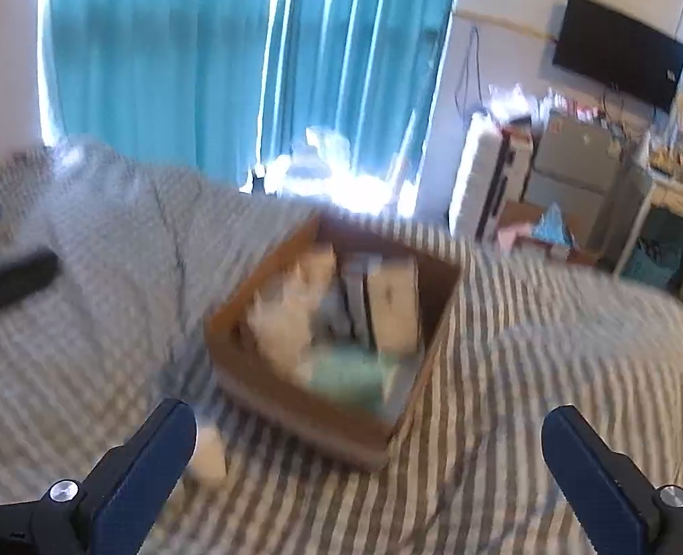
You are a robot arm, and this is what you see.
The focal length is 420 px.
I'm trying to figure out if the surface at (x=311, y=58) or the surface at (x=402, y=539) is closer to the camera. Which? Answer in a sentence. -> The closer one is the surface at (x=402, y=539).
I'm trying to figure out if the surface at (x=239, y=103) or the surface at (x=153, y=206) is closer to the camera. Which? Answer in a sentence. -> The closer one is the surface at (x=153, y=206).
I'm trying to figure out if the surface at (x=404, y=59) or the surface at (x=663, y=170) is closer to the camera. Which? Answer in a sentence. -> The closer one is the surface at (x=663, y=170).
i need the depth for the surface at (x=466, y=216)
No need to be exact. Tell me briefly. -> Roughly 193 centimetres from the viewpoint.
How long would a straight line from the surface at (x=239, y=103) to the surface at (x=404, y=59) be? No need to be exact. Tell me briefly. -> Best guess: 92 centimetres.
How far from the surface at (x=402, y=539) is the surface at (x=466, y=216)? No need to be exact. Tell me briefly. -> About 180 centimetres apart.
